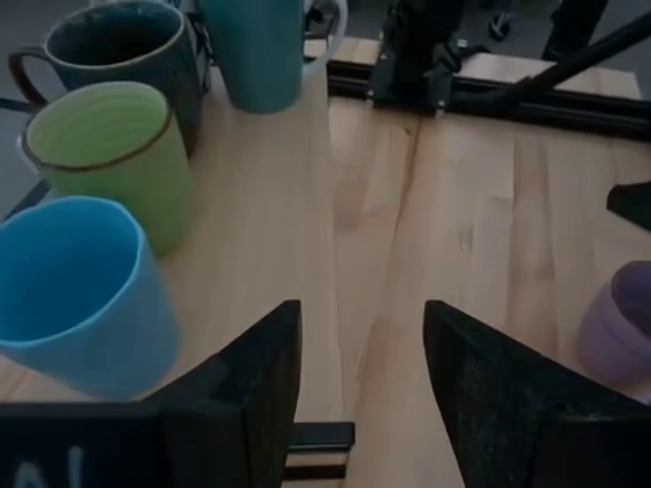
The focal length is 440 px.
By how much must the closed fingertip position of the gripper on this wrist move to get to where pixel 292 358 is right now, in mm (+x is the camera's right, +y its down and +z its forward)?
(-18, 3, -19)

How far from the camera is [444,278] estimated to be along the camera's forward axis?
0.49 m

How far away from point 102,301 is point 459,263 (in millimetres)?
365

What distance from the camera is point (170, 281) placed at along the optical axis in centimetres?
31.1

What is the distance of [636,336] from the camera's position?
13.52 inches

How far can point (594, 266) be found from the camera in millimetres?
492

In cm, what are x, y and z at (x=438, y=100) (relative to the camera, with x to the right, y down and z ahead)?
(16.6, -21.0, 64.3)

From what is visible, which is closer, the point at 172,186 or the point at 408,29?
the point at 172,186

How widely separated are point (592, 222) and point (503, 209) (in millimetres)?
105

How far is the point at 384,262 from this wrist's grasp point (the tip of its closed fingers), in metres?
0.40

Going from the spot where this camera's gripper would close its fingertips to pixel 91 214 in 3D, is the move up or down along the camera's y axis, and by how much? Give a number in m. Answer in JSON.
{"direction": "up", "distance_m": 0.036}

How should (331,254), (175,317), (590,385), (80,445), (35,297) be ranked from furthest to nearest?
1. (331,254)
2. (175,317)
3. (35,297)
4. (590,385)
5. (80,445)

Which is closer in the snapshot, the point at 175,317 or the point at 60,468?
the point at 60,468

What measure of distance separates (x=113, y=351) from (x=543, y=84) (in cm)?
63.8

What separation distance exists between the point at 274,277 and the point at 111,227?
113 mm

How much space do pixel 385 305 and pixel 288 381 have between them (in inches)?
15.31

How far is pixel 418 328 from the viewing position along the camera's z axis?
1.471 ft

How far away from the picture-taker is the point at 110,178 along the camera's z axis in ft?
0.83

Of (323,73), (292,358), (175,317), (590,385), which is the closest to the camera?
(590,385)

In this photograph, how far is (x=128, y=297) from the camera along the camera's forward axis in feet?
0.68

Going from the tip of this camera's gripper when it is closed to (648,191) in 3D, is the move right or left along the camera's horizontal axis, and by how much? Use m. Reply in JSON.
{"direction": "right", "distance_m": 0.202}

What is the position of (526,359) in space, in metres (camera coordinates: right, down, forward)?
(0.034, 0.019, 0.073)

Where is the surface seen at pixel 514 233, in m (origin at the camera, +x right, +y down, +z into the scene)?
(0.227, -0.012, 0.523)

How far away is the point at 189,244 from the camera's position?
33.2cm

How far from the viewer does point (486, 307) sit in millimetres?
463

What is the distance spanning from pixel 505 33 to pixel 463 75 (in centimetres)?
216.9
